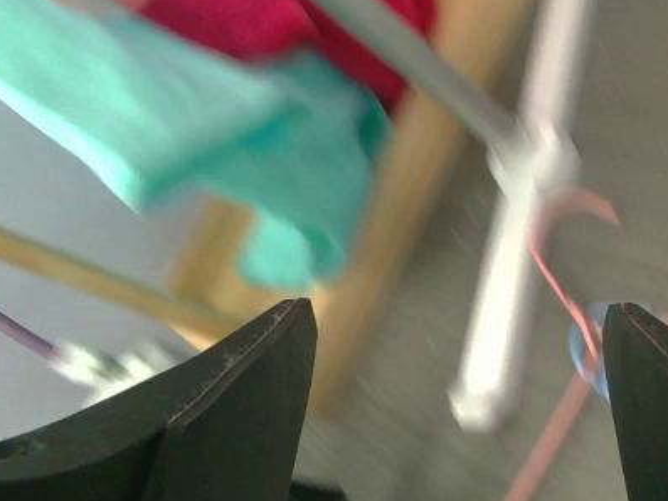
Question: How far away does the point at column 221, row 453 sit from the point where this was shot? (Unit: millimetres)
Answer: The camera is 99 millimetres from the point at column 221, row 453.

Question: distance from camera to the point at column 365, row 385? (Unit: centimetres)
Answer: 54.8 centimetres or so.

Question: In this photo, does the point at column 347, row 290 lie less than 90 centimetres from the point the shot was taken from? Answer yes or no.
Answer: yes

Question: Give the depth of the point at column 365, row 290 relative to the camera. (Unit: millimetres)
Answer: I'd say 565 millimetres.

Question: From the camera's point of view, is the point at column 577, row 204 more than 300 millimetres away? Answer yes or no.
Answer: yes

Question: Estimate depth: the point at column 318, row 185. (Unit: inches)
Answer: Approximately 18.6 inches.

